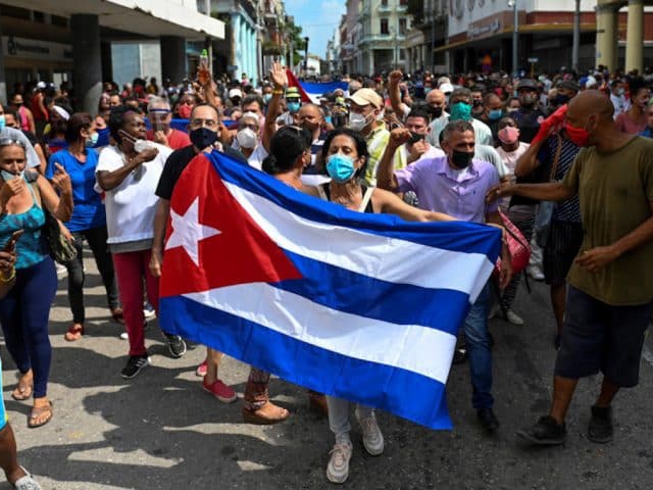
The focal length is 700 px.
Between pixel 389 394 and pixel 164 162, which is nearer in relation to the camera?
pixel 389 394

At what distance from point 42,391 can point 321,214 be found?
7.39ft

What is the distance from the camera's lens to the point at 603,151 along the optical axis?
12.0 feet

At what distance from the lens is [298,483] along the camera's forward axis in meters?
3.64

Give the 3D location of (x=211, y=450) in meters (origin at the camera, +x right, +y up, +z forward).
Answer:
(-0.65, -1.17, 4.00)

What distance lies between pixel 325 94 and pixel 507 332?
8150 millimetres

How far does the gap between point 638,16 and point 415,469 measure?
30242 millimetres

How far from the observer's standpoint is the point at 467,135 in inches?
168

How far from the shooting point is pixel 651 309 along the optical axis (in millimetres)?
3818

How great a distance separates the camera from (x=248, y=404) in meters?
4.10

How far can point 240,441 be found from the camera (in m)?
4.11

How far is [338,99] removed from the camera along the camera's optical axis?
8.87m

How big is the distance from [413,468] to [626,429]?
1356mm

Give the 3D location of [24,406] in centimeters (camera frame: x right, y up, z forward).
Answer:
(-199, -107, 466)

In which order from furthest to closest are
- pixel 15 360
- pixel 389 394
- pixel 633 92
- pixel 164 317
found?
pixel 633 92
pixel 15 360
pixel 164 317
pixel 389 394

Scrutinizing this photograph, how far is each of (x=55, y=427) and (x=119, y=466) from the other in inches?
29.1

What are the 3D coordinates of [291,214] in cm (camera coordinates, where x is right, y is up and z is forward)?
(-19, 16, 374)

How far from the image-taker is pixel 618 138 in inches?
144

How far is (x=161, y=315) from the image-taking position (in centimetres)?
401

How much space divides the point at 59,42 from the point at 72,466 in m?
25.2

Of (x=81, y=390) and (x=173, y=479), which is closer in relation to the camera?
(x=173, y=479)

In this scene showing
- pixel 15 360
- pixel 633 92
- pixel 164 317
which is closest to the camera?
pixel 164 317

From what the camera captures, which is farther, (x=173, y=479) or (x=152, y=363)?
(x=152, y=363)
